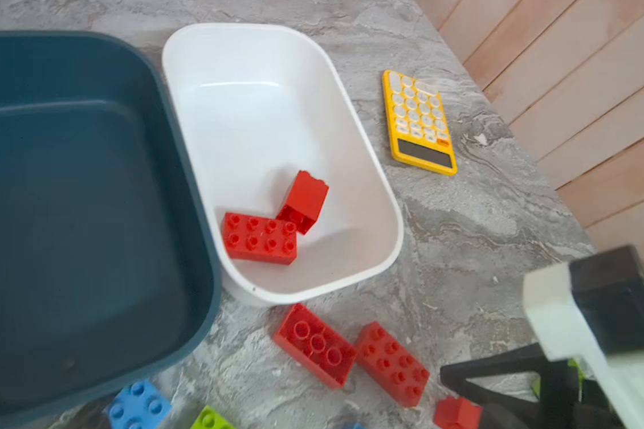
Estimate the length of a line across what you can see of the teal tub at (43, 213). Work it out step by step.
Physical span ≈ 24.5 cm
Opposite edges: (37, 31), (59, 412)
Span in the image = √((59 - 37)² + (412 - 31)²) = 382 px
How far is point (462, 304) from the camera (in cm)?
39.7
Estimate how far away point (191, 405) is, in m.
0.276
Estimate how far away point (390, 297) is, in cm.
37.1
